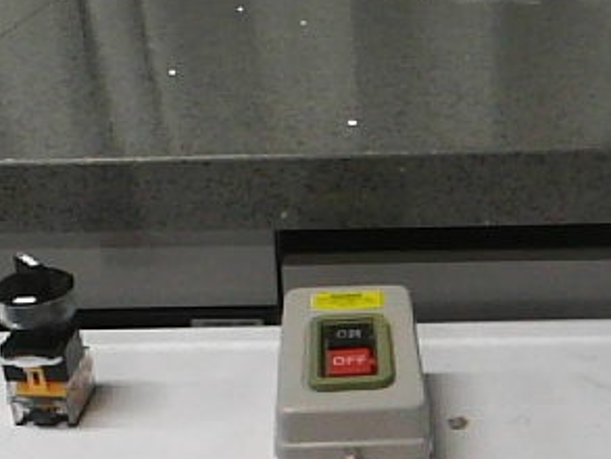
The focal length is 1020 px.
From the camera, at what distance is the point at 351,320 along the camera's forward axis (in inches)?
16.99

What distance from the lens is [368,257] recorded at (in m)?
0.530

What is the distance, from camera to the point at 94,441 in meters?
0.448

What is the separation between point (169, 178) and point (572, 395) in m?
0.215

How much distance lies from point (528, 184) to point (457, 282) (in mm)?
70

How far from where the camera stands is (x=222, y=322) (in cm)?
55.0

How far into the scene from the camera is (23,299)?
435mm

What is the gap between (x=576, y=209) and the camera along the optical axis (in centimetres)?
49.6

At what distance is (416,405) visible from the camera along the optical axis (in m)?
0.375

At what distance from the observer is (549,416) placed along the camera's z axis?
452 millimetres

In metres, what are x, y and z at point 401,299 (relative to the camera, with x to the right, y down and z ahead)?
(0.042, 0.031, 0.452)

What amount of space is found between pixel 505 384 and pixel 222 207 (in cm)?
16.1

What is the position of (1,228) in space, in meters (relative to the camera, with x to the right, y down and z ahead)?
(-0.153, 0.000, 0.515)

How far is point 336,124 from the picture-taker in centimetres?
53.9

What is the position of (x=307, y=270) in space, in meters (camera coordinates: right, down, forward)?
(0.001, 0.021, 0.535)

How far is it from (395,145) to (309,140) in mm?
44

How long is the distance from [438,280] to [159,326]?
153 mm
